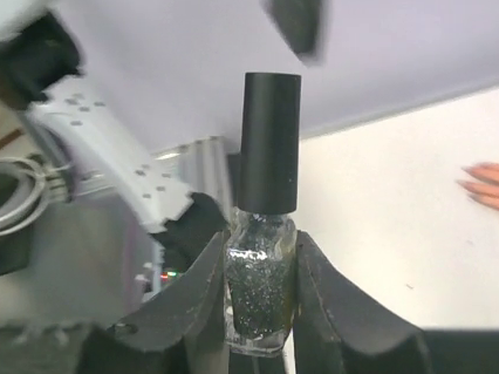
**How much length does the black brush cap @ column 269, row 147 have?
(1) 6.5 cm
(2) 3.5 cm**
(2)

**Width of the black brush cap @ column 269, row 147 please. Measure in cm.**
1.4 cm

**What's the depth to the black brush cap @ column 269, row 147?
(1) 23.8 cm
(2) 11.3 cm**
(2)

**Estimate how far the black brush cap @ column 269, row 147 lies from the small bottle @ column 259, row 252 in the physical scene.
(1) 3.9 cm
(2) 8.6 cm
(3) 2.6 cm
(4) 5.8 cm**
(3)

